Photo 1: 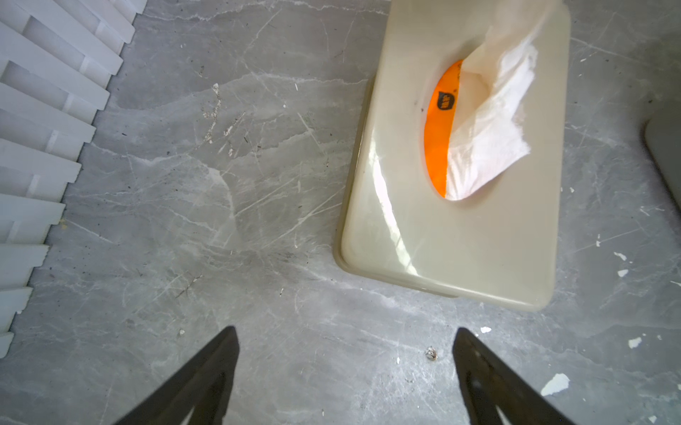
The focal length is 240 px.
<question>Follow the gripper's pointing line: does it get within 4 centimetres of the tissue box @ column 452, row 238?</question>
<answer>no</answer>
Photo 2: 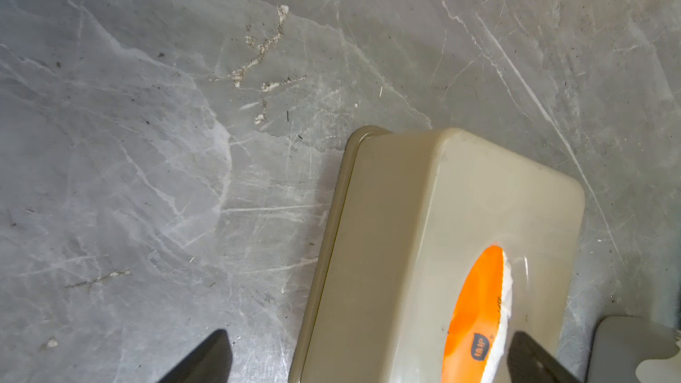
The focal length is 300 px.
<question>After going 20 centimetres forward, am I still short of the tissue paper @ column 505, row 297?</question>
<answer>no</answer>
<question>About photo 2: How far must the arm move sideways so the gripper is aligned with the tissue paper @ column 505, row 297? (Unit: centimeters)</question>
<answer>About 8.3 centimetres to the right.</answer>
